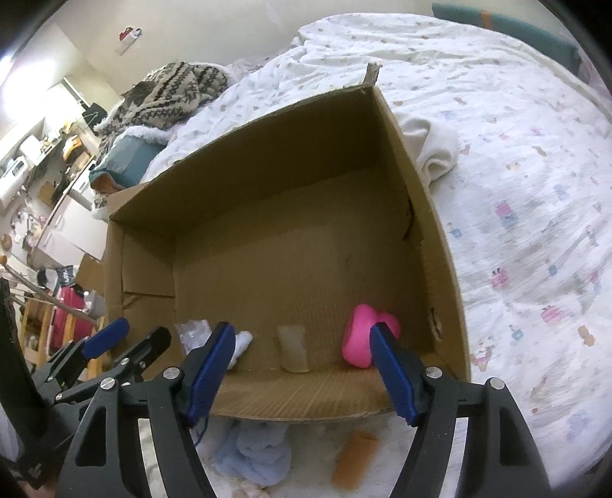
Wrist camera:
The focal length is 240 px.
Which of pixel 319,266 and pixel 330,116 is the camera farther from? pixel 319,266
What's the depth to pixel 346,142? about 6.6 inches
Pixel 139,139 closer than pixel 262,329? Yes or no? no
What's the depth to pixel 315,458? about 5.8 inches
Let me check the distance from pixel 319,266 to pixel 264,124. about 5.1 inches
Let me know the depth of pixel 264,124. about 5.4 inches
